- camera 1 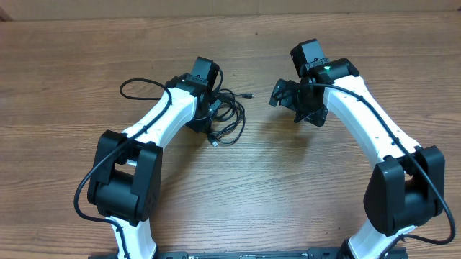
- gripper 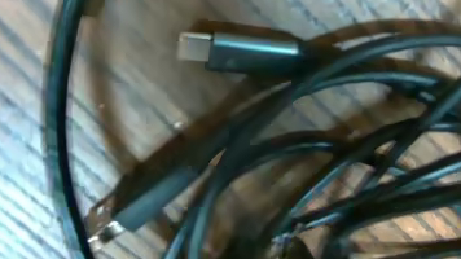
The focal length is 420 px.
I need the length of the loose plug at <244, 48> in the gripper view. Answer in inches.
approx. 1.3 in
